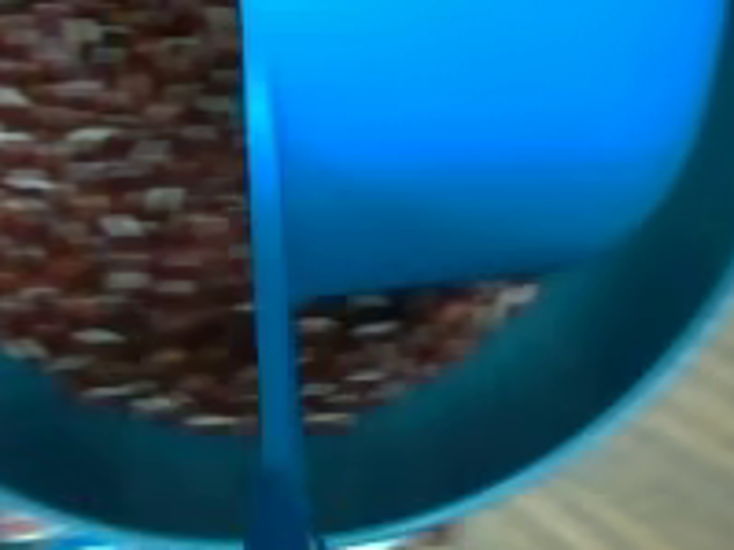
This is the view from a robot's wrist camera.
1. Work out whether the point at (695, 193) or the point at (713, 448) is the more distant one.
The point at (713, 448) is further.
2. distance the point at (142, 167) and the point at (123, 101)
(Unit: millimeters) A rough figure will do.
Best guess: 12 millimeters.
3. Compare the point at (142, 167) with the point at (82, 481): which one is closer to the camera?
Going with the point at (82, 481).
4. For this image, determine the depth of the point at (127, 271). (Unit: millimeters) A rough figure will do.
209 millimeters or so.
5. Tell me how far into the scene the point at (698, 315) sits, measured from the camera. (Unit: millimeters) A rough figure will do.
It's 169 millimeters away.
